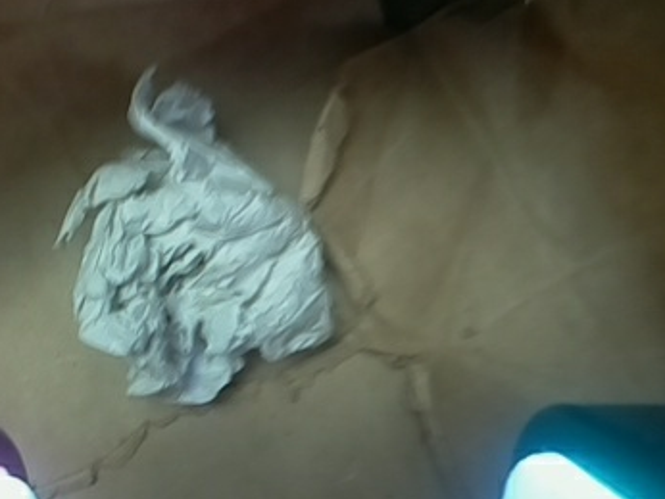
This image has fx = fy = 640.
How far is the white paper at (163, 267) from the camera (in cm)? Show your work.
Physical size ≈ 4.9 cm
Edges: (81, 338), (266, 181)
Size in pixels = sqrt((266 - 81)^2 + (338 - 181)^2) = 243 px
Distance from the camera = focal length * physical size / size in pixels = 640 * 4.9 / 243 = 12.9 cm
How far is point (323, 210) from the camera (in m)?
0.15
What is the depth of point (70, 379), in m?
0.15
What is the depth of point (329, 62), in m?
0.16
